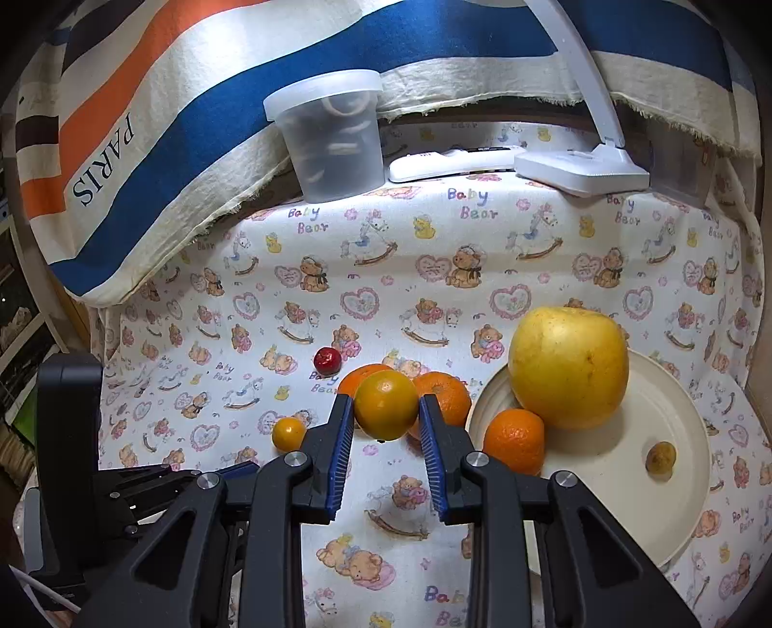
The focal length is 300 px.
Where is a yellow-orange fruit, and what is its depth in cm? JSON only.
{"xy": [386, 404], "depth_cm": 11.4}
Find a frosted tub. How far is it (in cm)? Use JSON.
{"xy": [333, 140], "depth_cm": 20.0}
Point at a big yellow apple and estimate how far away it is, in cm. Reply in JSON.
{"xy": [570, 367], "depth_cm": 13.8}
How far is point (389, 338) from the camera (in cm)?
27.5
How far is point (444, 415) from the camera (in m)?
0.179
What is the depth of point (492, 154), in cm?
22.3
